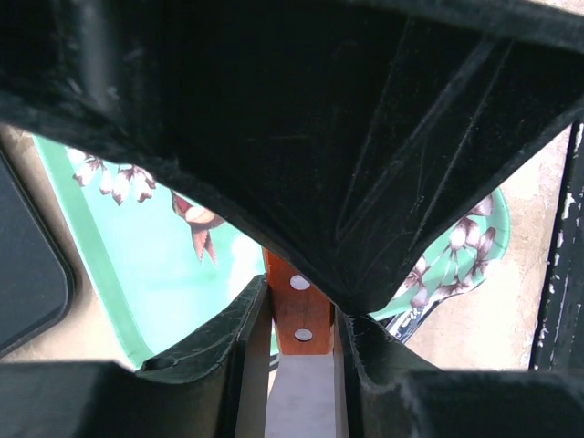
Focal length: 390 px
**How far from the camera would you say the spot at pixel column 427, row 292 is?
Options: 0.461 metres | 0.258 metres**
0.258 metres

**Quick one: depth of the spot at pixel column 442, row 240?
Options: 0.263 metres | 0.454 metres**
0.263 metres

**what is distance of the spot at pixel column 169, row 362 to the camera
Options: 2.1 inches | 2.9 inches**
2.9 inches

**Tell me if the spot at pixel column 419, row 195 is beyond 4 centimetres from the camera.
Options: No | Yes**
Yes

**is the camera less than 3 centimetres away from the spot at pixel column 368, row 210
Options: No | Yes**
No

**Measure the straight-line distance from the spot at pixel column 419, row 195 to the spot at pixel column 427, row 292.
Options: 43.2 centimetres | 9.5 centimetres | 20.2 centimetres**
20.2 centimetres

